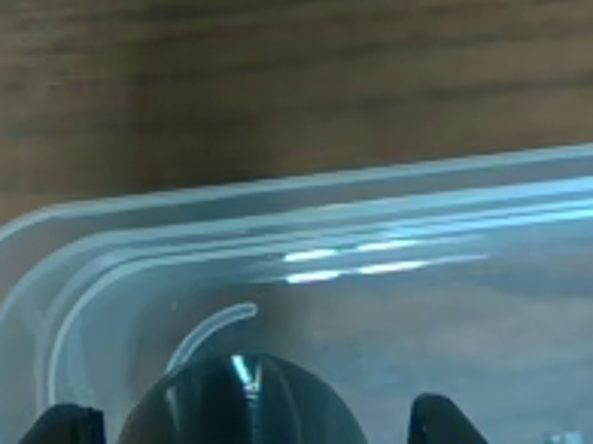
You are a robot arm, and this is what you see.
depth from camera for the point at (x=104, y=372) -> 21.9 centimeters
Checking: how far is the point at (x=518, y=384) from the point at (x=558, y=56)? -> 7.4 centimeters
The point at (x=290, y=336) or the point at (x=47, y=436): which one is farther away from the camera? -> The point at (x=290, y=336)
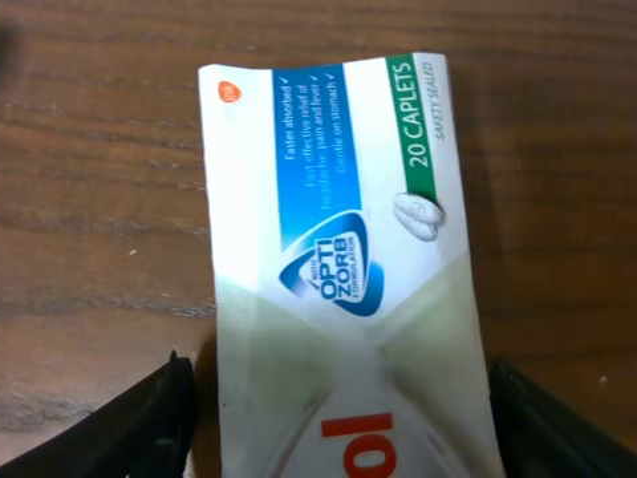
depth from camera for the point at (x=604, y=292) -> 9.9 centimeters
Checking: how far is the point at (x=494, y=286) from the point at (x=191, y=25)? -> 10.4 centimeters
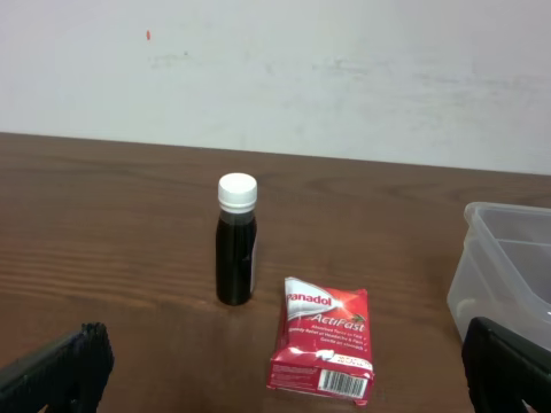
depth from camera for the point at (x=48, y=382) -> 7.2 centimeters
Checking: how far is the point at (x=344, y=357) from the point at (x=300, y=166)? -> 36.5 centimeters
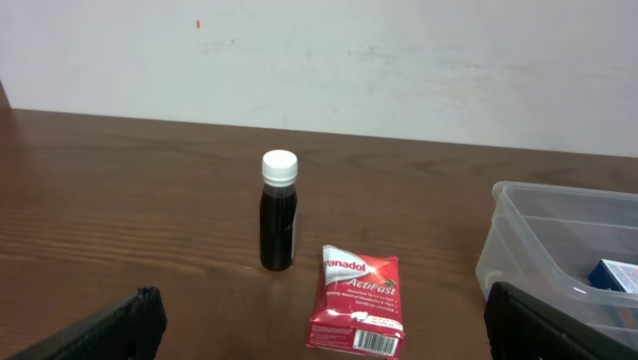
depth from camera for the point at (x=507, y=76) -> 54.4 centimeters
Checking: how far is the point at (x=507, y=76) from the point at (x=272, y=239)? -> 47.3 centimeters
